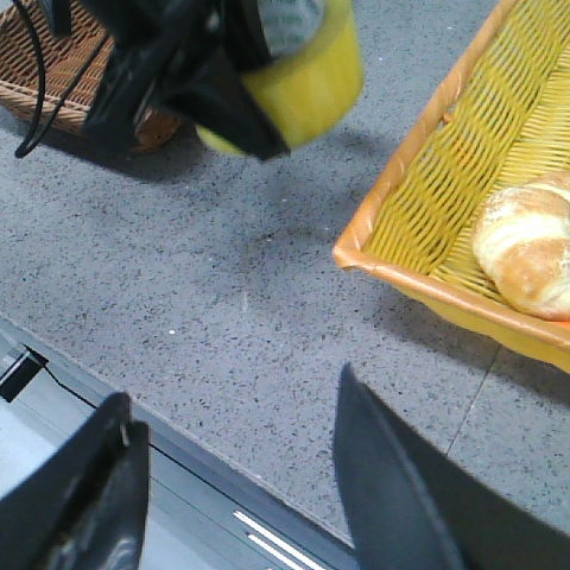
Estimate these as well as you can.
lateral and vertical gripper move to the yellow basket at pixel [518, 113]	21 cm right, then 3 cm up
gripper translation to the tape at pixel [309, 88]	4 cm right, then 5 cm up, then 22 cm forward
camera-to-yellow basket at pixel [518, 113] distance	42 cm
the croissant at pixel [539, 226] fingertip range	26 cm
